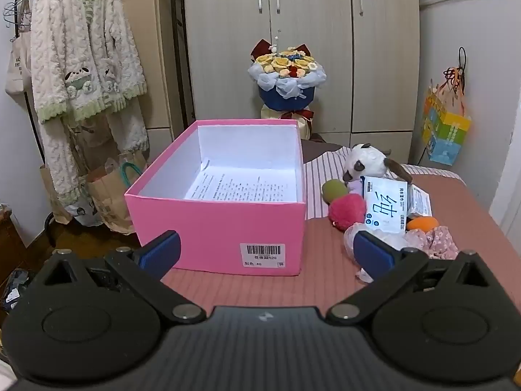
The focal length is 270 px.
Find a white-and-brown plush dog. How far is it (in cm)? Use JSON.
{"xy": [364, 161], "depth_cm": 43.8}
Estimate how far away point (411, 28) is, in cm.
96.3
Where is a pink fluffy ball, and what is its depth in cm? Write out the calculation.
Position in the image: (346, 210)
Endpoints: (330, 219), (365, 203)
Size in the image = sqrt((365 - 330)^2 + (219 - 203)^2) = 38 px
True size: about 5.6 cm
Distance from the camera = focal length * true size / size in the image = 270 * 5.6 / 38 = 39.8 cm
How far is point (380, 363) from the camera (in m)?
0.040
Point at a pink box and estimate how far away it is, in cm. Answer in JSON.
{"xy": [228, 185], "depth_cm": 50.1}
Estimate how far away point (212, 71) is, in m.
1.066
